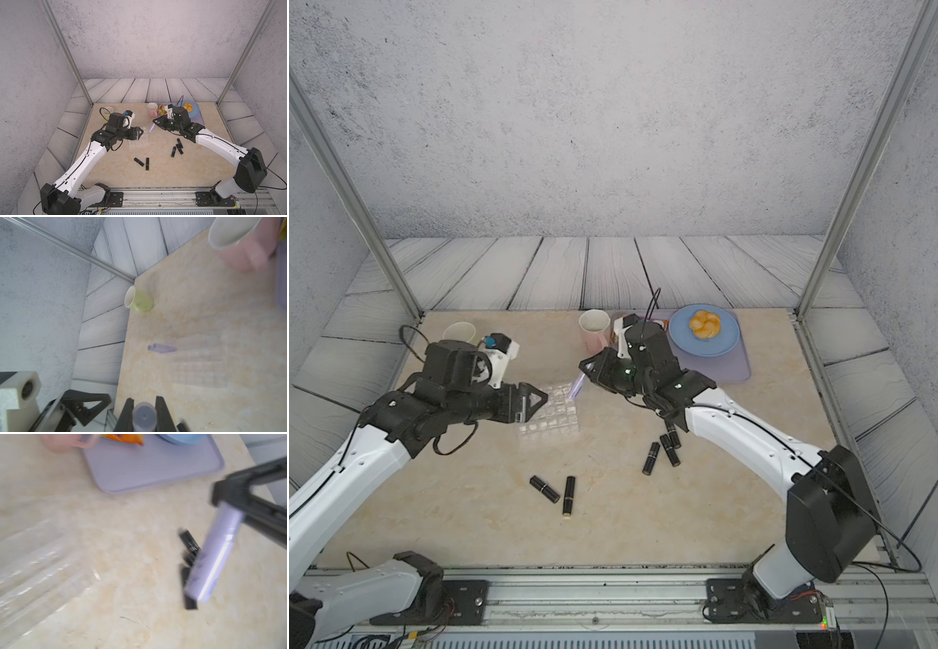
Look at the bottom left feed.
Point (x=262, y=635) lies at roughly 459 mm from the camera.
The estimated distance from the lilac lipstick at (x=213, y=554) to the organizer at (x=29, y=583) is 257 mm.
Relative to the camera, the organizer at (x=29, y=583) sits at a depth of 275 mm.
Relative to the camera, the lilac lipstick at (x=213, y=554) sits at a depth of 117 mm.
